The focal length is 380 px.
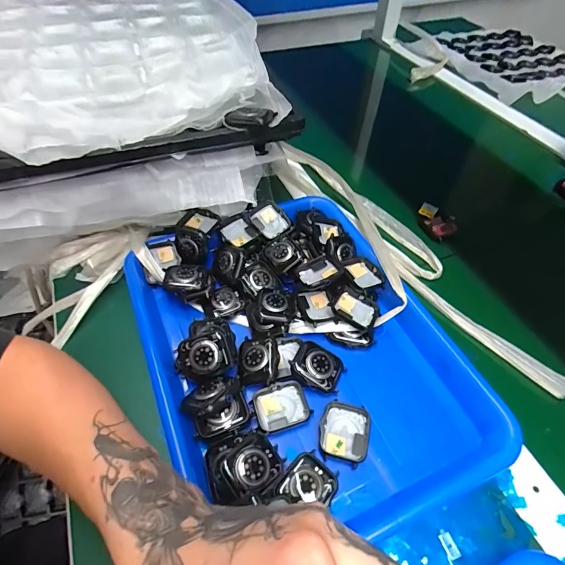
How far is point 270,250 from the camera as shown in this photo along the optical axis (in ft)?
1.348

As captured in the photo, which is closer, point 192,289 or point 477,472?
point 477,472

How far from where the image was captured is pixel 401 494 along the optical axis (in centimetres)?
27.7

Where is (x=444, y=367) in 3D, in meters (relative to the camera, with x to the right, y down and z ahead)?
(0.142, 0.074, 0.328)

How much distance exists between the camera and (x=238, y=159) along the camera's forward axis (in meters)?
0.391

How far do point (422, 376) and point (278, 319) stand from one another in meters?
0.138

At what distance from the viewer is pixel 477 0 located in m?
1.428

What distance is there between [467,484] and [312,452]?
111 millimetres

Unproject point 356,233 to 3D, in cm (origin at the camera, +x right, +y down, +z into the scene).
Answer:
(8.3, -5.6, 42.4)

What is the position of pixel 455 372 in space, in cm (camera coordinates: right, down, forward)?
(14.8, 7.7, 32.3)

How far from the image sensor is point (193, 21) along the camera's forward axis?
44.4cm

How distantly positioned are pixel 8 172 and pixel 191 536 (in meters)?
0.322

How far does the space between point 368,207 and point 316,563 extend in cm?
41.9

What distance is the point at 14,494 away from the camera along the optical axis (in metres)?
0.700

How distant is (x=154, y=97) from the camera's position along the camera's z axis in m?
0.351

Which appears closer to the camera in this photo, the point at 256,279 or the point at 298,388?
the point at 298,388

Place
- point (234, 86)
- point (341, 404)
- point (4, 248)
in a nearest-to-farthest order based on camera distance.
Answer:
point (341, 404) < point (234, 86) < point (4, 248)

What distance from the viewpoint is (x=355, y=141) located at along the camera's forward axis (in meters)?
1.070

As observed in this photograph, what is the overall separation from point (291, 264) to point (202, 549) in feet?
0.887

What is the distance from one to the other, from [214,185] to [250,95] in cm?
9.6

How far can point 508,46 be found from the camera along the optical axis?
2.717ft

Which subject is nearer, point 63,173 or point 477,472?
point 477,472

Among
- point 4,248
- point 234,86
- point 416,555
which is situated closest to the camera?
point 416,555
